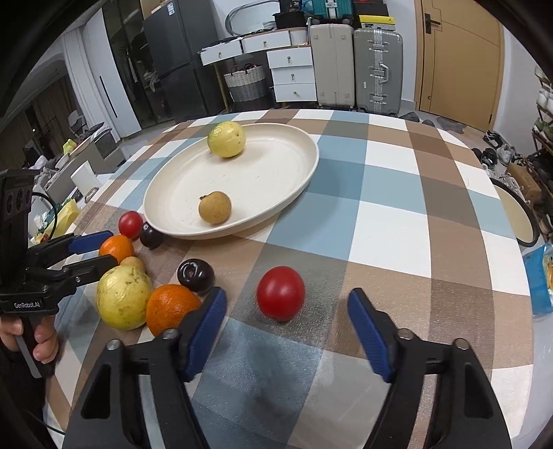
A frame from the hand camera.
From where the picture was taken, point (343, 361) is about 0.105 m away.
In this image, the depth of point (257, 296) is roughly 0.117 m.
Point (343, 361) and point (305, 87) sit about 1.735 m from each other.
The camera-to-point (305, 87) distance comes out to 1.317 m.
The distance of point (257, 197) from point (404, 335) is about 0.167 m.
